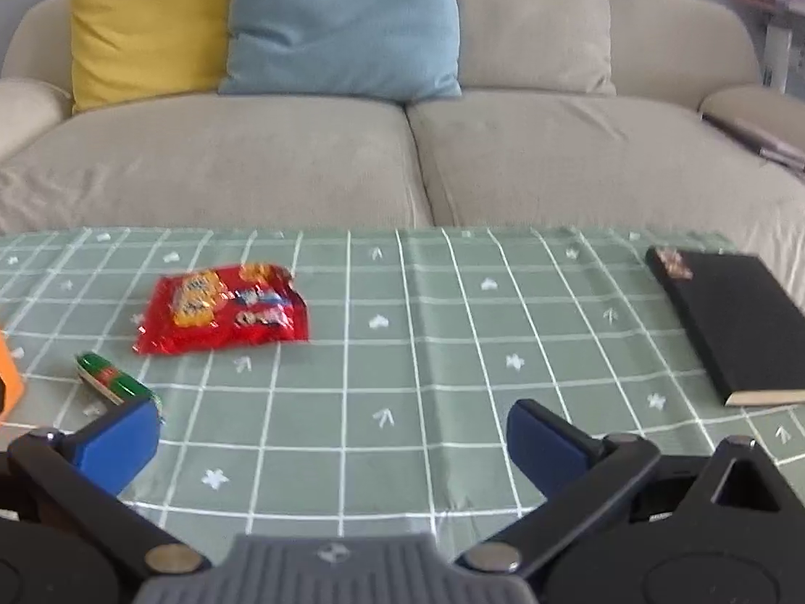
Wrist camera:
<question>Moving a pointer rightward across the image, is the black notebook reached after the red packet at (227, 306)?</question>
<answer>Yes.</answer>
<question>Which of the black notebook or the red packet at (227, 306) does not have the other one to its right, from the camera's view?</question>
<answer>The black notebook.</answer>
